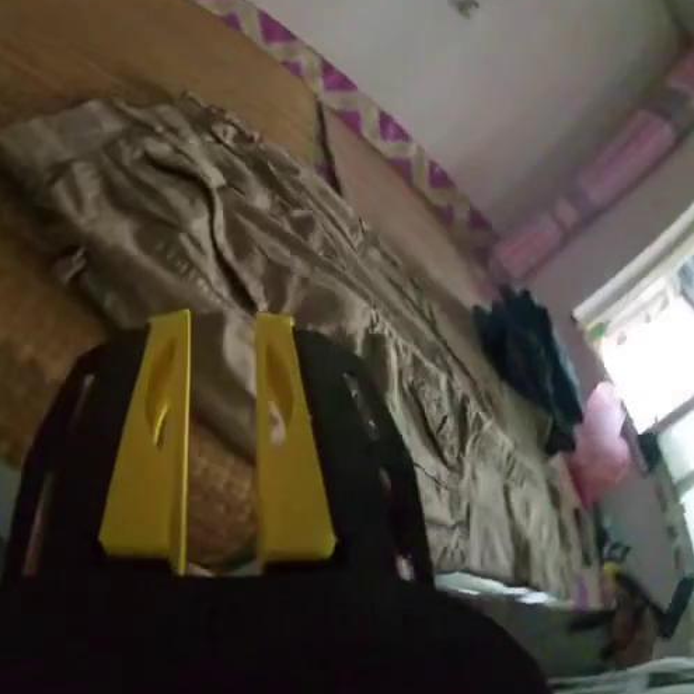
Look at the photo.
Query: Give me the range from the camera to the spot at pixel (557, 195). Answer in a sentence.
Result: The spot at pixel (557, 195) lies at roughly 2.35 m from the camera.
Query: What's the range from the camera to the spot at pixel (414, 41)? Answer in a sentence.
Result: The distance from the camera to the spot at pixel (414, 41) is 1.70 m.
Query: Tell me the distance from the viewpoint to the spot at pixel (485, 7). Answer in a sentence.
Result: The distance from the camera to the spot at pixel (485, 7) is 1.59 m.
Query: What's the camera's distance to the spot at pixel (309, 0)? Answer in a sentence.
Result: In camera coordinates, the spot at pixel (309, 0) has a depth of 1.49 m.
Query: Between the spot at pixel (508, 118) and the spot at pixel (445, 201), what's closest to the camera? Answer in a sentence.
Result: Of the spot at pixel (508, 118) and the spot at pixel (445, 201), nearest the camera position is the spot at pixel (508, 118).
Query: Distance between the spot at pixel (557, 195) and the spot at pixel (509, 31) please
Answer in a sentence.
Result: The straight-line distance between the spot at pixel (557, 195) and the spot at pixel (509, 31) is 1.05 m.
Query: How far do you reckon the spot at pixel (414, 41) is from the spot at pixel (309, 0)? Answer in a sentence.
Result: The distance from the spot at pixel (414, 41) to the spot at pixel (309, 0) is 0.58 m.
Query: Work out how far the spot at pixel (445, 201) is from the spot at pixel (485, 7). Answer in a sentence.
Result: The estimated distance from the spot at pixel (485, 7) to the spot at pixel (445, 201) is 1.16 m.
